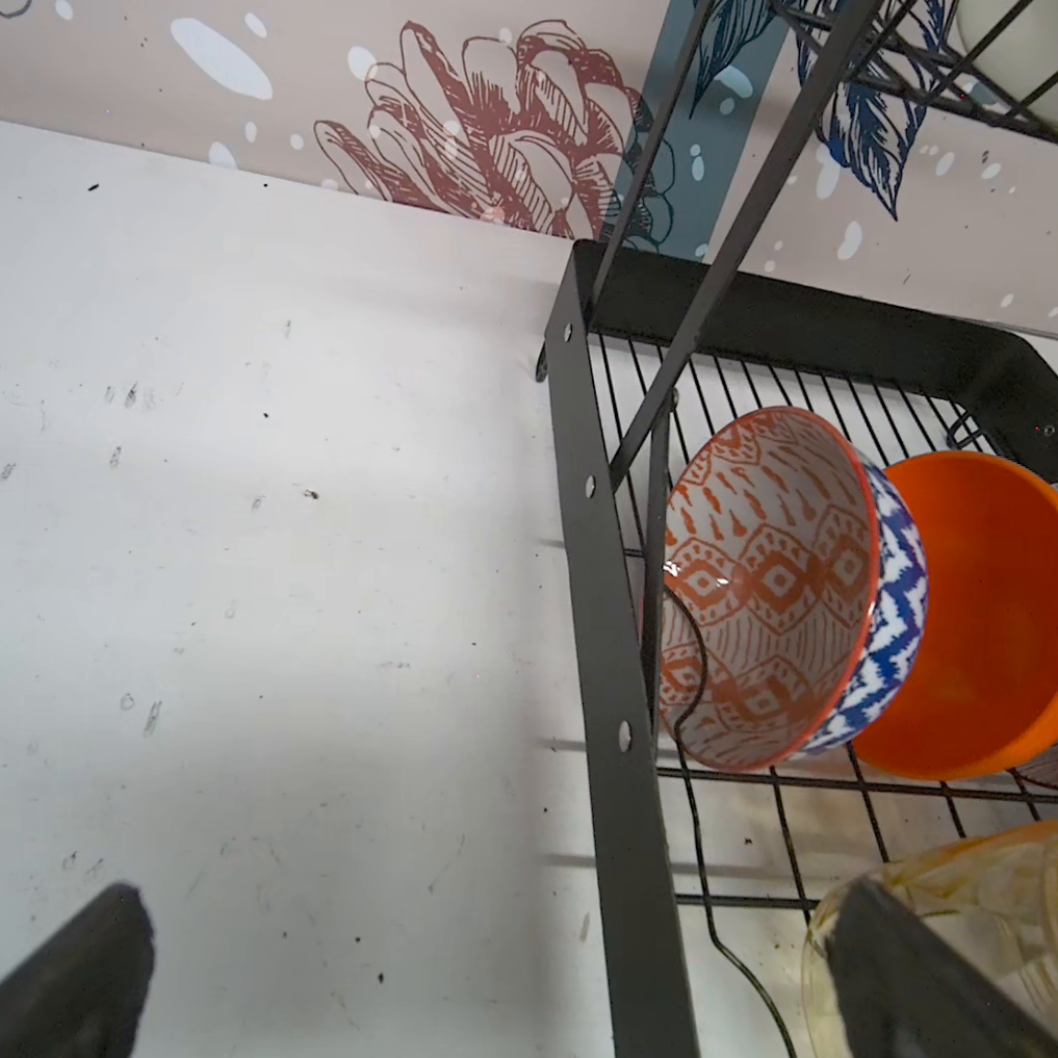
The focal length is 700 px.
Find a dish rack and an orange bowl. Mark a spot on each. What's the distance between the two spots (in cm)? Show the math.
Dish rack: pixel (680, 341), depth ≈ 21.8 cm
Orange bowl: pixel (1000, 689), depth ≈ 23.0 cm
Gap in the image plane ≈ 15.0 cm
Depth gap = 23.0 - 21.8 = 1.2 cm
Straight-line distance = sqrt(gap in the image plane^2 + depth gap^2) = sqrt(15.0^2 + 1.2^2) = 15.0 cm
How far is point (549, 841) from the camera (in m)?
0.243
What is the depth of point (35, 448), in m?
0.297
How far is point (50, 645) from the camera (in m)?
0.247
